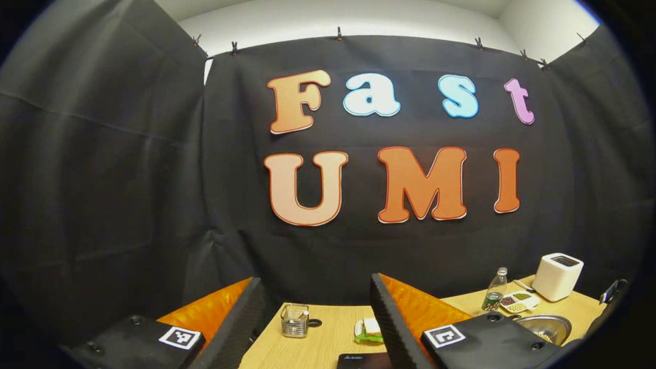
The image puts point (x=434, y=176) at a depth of 74.3 cm.
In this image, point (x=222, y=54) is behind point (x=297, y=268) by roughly 14.3 cm.
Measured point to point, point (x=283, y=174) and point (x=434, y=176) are 54.0 cm apart.
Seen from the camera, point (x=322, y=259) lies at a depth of 76.9 cm.
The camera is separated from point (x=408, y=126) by 77.5 cm.
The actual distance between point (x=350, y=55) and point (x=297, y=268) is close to 100.5 cm.
